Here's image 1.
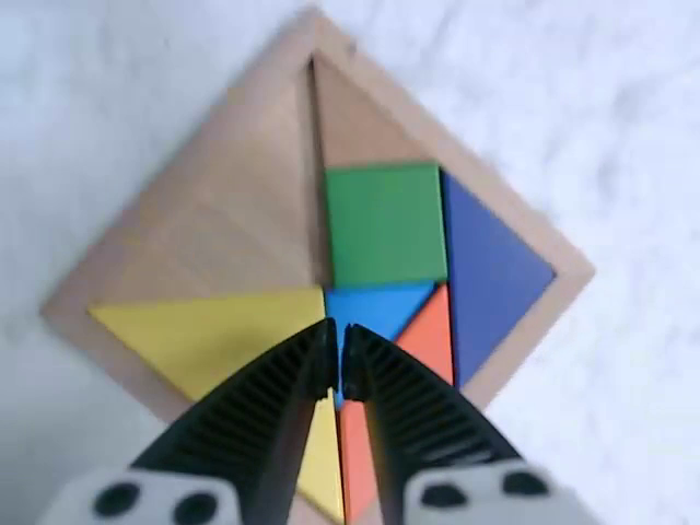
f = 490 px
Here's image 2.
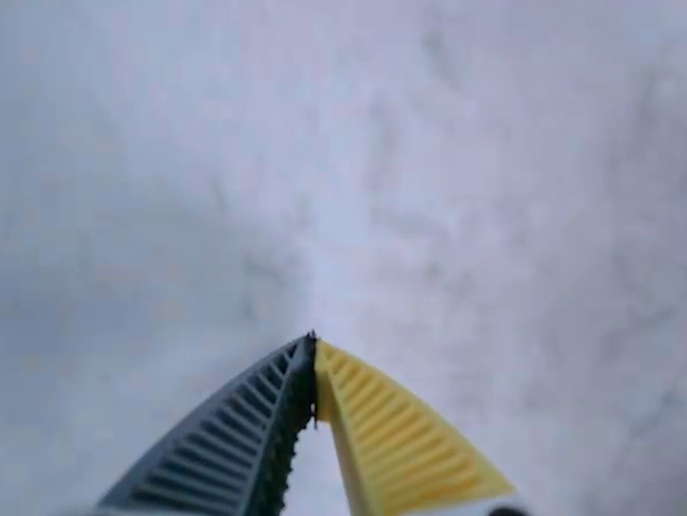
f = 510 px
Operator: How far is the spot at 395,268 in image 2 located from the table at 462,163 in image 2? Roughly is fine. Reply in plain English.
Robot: ~3 centimetres
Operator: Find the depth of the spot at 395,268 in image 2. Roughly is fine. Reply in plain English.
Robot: Its depth is about 13 centimetres.
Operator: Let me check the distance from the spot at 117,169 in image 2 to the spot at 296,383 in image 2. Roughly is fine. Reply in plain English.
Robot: The distance is about 7 centimetres.
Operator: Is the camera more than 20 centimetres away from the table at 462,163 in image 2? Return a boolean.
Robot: False
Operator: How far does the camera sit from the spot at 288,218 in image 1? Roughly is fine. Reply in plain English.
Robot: The spot at 288,218 in image 1 sits about 15 centimetres away.
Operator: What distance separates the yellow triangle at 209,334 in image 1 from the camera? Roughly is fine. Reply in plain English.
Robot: Around 15 centimetres.
